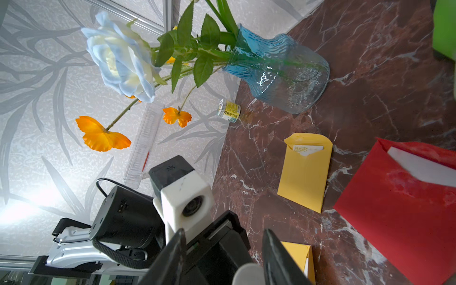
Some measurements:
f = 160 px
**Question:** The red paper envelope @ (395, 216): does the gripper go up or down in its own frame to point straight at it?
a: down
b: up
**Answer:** a

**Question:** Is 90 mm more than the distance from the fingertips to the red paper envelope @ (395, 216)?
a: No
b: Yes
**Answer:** a

